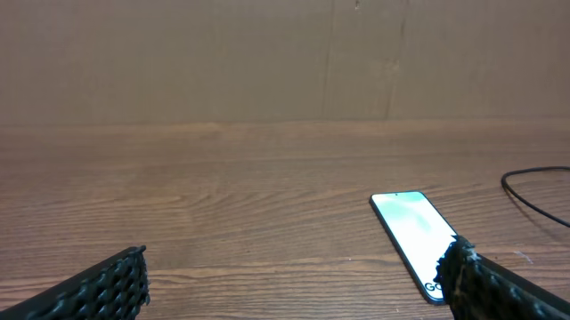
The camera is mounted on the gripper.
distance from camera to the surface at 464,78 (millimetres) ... 618
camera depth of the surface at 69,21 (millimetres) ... 504
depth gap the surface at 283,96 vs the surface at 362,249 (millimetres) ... 286
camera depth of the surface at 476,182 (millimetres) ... 432
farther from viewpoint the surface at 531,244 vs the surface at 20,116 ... surface at 20,116
